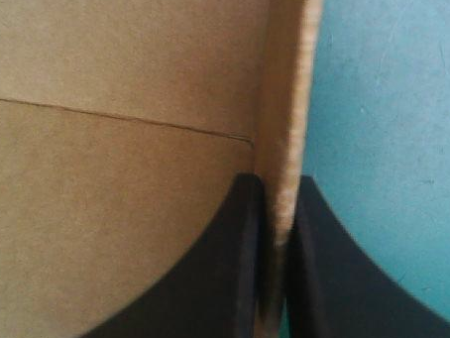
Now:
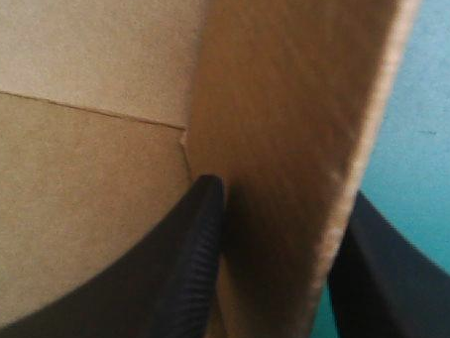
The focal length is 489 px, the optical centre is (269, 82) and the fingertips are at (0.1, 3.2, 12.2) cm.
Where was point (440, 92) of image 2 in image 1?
[435, 149]
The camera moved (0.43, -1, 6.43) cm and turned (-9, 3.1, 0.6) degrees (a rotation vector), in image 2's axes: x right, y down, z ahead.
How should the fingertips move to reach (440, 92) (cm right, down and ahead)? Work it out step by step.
Match in image 1: (435, 149)
Lens distortion: small
Without the rotation = (435, 149) rotated by (9, -3.1, -0.6) degrees = (405, 70)
Shift in x = 405 - 440 = -35 px
Pixels from centre = 405 - 269 = 136 px
Depth = (focal length * move right - pixels from centre * move ahead) / shift = (489 * 0.43 - 136 * 6.43) / (-35) = (210.27 - 874.48) / (-35) = -664.21 / (-35) = 19.0 cm
Right of the camera = (x - centre x) * depth / focal length = (440 - 269) * 19.0 / 489 = 6.6 cm
Down from the camera = (y - centre y) * depth / focal length = (92 - 82) * 19.0 / 489 = 0.4 cm
From the fingertips = (right, down, depth) - fingertips = (6.6, 0.4, 19.0) - (0.1, 3.2, 12.2) = (6.5, -2.8, 6.8) cm
Would the fingertips close on that exact spot? no
